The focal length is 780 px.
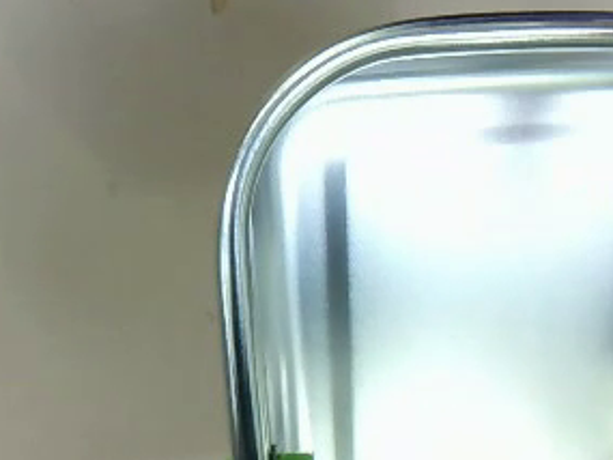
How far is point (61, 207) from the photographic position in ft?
0.965

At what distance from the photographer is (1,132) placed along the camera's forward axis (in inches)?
11.09

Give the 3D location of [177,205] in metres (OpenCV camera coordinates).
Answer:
(-0.050, -0.010, 0.303)

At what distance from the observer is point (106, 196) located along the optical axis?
0.297 meters

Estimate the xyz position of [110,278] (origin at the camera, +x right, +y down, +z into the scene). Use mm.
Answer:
(-78, 19, 306)

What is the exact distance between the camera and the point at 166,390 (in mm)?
324

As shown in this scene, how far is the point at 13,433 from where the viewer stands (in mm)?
315

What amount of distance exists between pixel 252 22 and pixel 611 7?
0.519 ft

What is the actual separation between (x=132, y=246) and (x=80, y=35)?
85mm

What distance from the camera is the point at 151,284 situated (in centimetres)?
31.0

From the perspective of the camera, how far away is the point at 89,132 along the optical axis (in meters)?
0.288

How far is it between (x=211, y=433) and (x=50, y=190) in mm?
128

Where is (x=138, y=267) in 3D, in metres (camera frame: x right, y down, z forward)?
(-0.067, 0.015, 0.307)

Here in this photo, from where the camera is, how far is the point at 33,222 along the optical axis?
0.293 metres

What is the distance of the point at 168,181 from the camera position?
0.985 feet
